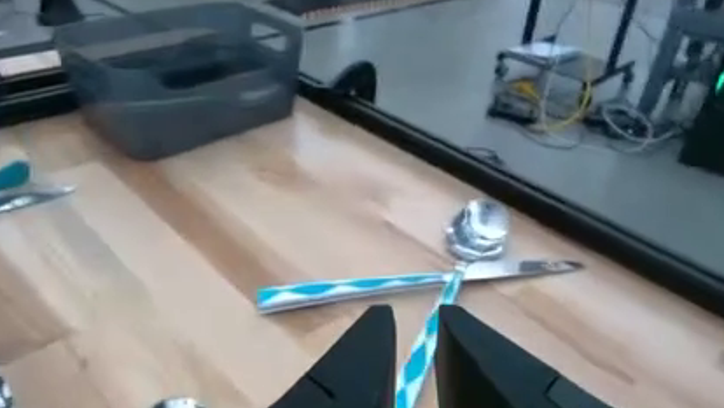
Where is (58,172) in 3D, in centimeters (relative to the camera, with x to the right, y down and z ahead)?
(-24.6, -2.5, 46.0)

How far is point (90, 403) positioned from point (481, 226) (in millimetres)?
268

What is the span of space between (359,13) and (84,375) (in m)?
4.038

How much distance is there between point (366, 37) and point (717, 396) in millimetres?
3523

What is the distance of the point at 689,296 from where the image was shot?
1.231 ft

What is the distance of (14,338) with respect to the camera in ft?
1.014

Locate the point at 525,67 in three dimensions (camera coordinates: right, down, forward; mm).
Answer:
(897, -745, 3137)

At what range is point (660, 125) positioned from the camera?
8.810ft

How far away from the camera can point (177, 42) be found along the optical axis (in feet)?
2.032

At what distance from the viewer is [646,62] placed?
309.2 centimetres

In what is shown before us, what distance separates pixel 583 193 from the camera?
216.1 centimetres

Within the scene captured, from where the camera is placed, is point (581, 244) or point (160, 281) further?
point (581, 244)

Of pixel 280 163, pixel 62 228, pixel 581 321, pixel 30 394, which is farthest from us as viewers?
pixel 280 163

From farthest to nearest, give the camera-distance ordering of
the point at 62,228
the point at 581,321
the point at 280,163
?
the point at 280,163 → the point at 62,228 → the point at 581,321

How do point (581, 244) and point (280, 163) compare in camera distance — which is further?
point (280, 163)

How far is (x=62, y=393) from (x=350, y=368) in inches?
10.45

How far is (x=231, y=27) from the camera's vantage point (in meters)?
0.634

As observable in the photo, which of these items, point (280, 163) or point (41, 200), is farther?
point (280, 163)

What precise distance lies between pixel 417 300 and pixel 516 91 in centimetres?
272.9

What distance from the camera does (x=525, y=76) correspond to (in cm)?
309.1

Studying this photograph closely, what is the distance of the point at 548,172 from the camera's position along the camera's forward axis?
2.285 meters

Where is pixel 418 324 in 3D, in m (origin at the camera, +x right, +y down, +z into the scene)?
(0.034, 0.073, 0.341)

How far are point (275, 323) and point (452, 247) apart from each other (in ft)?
0.460
